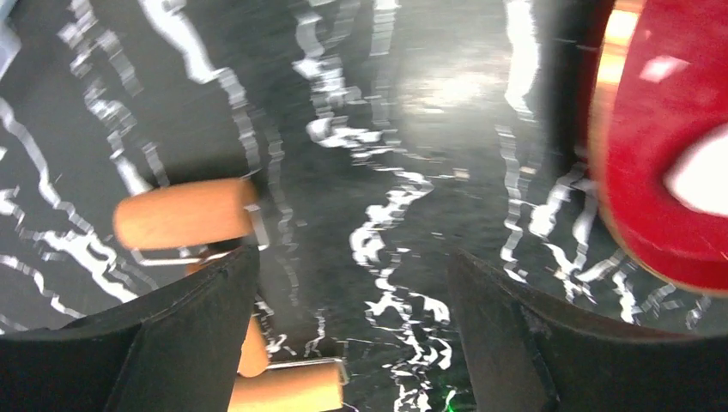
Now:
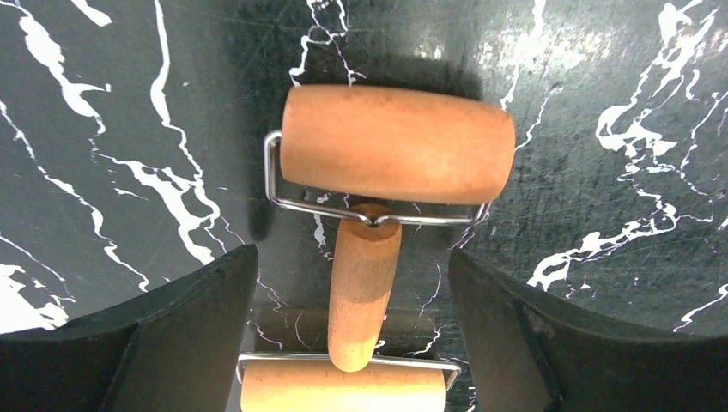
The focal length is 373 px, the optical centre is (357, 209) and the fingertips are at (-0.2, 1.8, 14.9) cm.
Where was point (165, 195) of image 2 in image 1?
[74, 252]
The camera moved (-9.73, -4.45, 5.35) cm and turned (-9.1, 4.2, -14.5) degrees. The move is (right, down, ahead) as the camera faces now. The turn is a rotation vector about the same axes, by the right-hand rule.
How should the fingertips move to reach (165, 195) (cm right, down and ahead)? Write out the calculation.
Match in image 1: (74, 252)
Lens distortion: small
With the camera's turn undone = (74, 252) rotated by (9.1, -4.2, 14.5) degrees = (31, 113)
Parallax in x = 31 - 165 = -134 px
Pixels from centre = 31 - 357 = -326 px
Depth = (focal length * move right - pixels from centre * move ahead) / parallax = (373 * (-9.73) - (-326) * 5.35) / (-134) = (-3629.29 - (-1744.1)) / (-134) = -1885.19 / (-134) = 14.1 cm
Right of the camera = (x - centre x) * depth / focal length = (165 - 357) * 14.1 / 373 = -7.3 cm
Down from the camera = (y - centre y) * depth / focal length = (195 - 209) * 14.1 / 373 = -0.5 cm
Offset = (right, down, depth) - fingertips = (-7.3, -0.5, 14.1) - (-0.2, 1.8, 14.9) = (-7.1, -2.3, -0.8) cm
Would closing now pinch that exact spot? no
